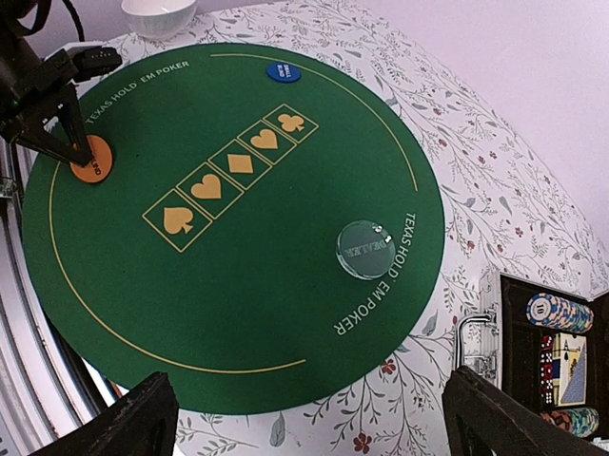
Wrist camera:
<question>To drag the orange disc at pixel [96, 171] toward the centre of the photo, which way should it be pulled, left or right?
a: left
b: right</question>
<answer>b</answer>
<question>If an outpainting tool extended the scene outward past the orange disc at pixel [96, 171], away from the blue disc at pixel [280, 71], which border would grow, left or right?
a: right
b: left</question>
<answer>b</answer>
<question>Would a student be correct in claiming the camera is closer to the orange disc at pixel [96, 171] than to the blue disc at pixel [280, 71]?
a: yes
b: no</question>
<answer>a</answer>
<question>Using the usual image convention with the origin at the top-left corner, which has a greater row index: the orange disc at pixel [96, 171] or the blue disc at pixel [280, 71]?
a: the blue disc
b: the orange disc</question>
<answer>b</answer>
